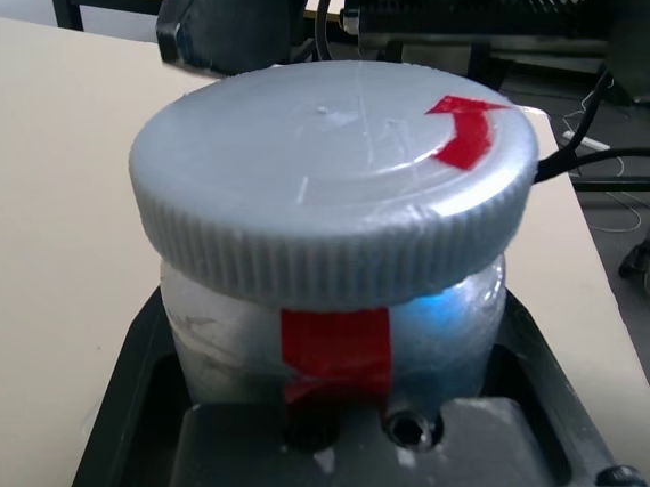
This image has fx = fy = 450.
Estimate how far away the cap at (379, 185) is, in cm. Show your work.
Actual span ≈ 5.6 cm
Opposite edges: (133, 185), (530, 185)
Apparent span = 530 - 133 = 397 px
Distance from the camera = focal length * actual span / apparent span = 450 * 5.6 / 397 = 6.3 cm
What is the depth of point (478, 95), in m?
0.077
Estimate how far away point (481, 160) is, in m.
0.061
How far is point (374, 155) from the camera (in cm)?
6.3
